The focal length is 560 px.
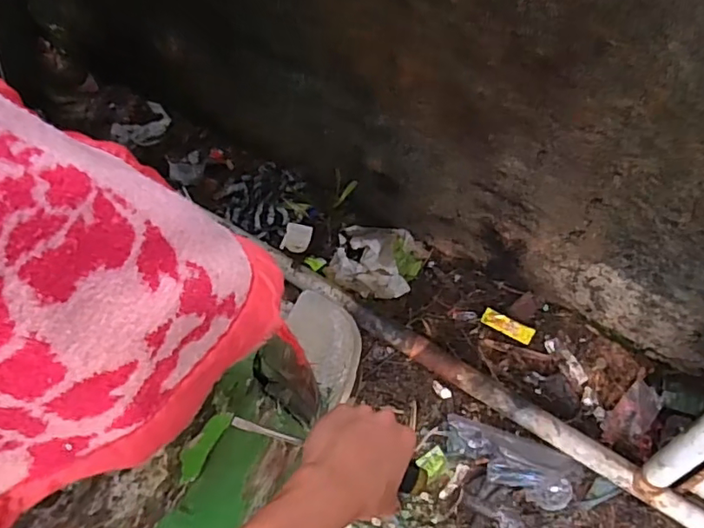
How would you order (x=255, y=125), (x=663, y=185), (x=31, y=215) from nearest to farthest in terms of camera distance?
(x=31, y=215) → (x=663, y=185) → (x=255, y=125)

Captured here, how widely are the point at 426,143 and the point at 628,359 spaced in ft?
2.196

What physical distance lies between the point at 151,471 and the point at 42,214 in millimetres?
229

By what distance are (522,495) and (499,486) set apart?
0.049 m

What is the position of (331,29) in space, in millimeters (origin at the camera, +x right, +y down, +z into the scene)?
(-37, -431, 1030)

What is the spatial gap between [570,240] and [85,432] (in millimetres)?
1004

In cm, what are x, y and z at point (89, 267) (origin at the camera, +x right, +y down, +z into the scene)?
(-10.7, 0.2, 23.4)

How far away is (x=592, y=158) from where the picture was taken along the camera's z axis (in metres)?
0.886

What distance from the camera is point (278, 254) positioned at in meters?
1.409

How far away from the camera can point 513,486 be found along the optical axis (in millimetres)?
1194

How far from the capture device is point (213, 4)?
124.2cm

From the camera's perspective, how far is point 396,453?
0.457m

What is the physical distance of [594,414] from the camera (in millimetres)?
1210

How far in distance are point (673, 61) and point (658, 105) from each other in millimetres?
69

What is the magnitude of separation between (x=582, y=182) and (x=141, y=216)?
2.817 feet

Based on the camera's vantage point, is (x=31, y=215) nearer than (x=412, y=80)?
Yes

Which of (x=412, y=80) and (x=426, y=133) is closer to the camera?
(x=412, y=80)

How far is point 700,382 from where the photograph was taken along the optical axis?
1.225 metres

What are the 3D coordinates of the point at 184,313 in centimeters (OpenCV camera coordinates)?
(-7.9, 2.4, 26.8)

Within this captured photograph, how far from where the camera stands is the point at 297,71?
1.206 metres

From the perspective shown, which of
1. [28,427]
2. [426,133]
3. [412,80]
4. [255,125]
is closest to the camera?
[28,427]

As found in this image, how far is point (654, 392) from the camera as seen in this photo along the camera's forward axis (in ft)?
3.845
